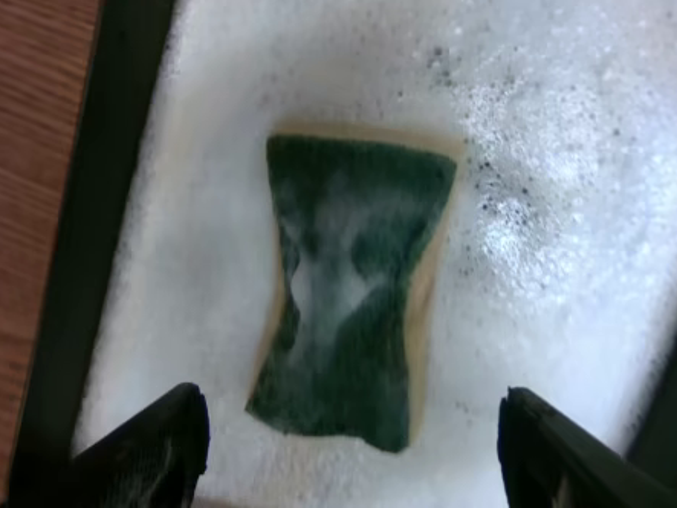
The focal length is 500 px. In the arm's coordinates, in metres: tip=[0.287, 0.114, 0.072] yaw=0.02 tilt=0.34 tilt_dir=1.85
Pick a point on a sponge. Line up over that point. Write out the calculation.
Sponge: at (352, 288)
Where the gripper would land: (364, 335)
Gap right in the image ≈ -0.004 m
Gap up in the image ≈ 0.013 m
Image right, in the arm's axes = (cos(yaw), sin(yaw)) = (cos(0.02), sin(0.02)) = (1.000, 0.020)
Image up, in the arm's axes = (-sin(yaw), cos(yaw)) = (-0.020, 1.000)
Move = gap right · image right + gap up · image up = -0.004 · (1.000, 0.020) + 0.013 · (-0.020, 1.000) = (-0.004, 0.013) m
Target = tip + move = (0.287, 0.114) + (-0.004, 0.013) = (0.283, 0.127) m
Length of the move = √((-0.004)² + 0.013²) = 0.014 m
Lined up before moving (within 0.02 m)? 0.014 < 0.02, so yes
